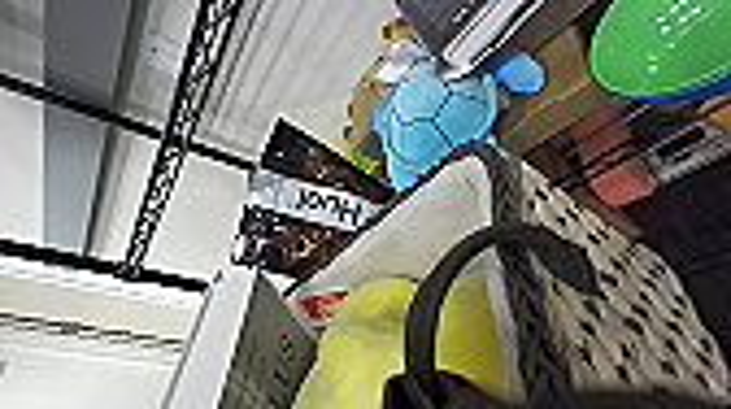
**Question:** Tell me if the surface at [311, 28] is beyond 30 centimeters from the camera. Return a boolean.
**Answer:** True

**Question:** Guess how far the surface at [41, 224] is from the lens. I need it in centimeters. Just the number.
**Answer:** 110.5

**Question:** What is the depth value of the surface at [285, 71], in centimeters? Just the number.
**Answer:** 73.0

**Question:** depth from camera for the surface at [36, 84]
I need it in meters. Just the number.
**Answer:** 0.727

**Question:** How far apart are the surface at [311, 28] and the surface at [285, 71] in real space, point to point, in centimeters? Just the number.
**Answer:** 10.5

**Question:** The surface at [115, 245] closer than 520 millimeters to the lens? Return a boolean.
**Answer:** False

